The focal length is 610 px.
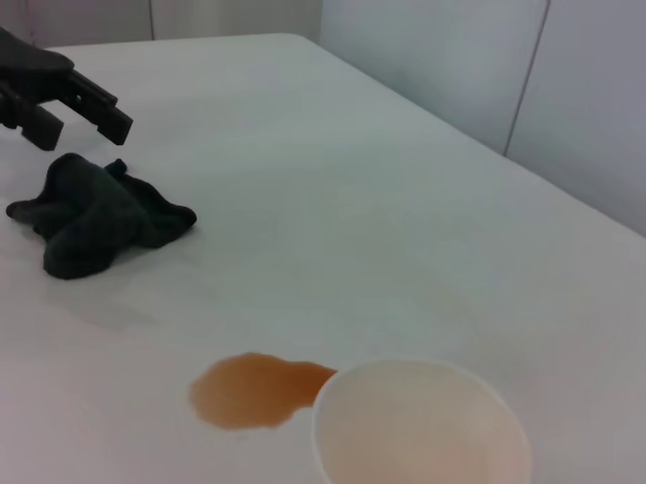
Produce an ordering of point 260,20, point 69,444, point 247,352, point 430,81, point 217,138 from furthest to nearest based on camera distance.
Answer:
point 260,20 → point 430,81 → point 217,138 → point 247,352 → point 69,444

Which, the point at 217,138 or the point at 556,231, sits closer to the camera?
the point at 556,231

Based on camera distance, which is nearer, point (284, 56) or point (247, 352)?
point (247, 352)

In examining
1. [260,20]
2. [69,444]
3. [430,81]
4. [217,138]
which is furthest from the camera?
[260,20]

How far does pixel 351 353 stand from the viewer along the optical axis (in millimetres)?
337

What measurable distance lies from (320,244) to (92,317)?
15.5cm

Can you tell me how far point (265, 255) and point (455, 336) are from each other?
0.133 metres

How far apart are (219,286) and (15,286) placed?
0.113m

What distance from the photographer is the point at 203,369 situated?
0.314 m

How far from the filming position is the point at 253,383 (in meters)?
0.310

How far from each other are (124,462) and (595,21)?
18.97 inches

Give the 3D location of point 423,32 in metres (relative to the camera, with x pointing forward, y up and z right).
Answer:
(0.685, 0.236, 0.104)

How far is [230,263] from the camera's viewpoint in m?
0.392

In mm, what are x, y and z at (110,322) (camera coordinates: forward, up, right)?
(336, -43, -120)

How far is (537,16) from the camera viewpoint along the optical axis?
1.828 feet

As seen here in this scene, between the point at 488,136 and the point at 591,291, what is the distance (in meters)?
0.263

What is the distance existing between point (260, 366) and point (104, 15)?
1462 mm

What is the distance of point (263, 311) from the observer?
0.358 m

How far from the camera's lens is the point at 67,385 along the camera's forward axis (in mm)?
296

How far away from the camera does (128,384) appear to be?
0.987ft

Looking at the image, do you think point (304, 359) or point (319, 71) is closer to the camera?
point (304, 359)

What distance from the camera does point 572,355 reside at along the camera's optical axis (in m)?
0.357

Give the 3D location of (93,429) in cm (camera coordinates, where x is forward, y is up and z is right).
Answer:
(27.8, -8.3, -10.6)
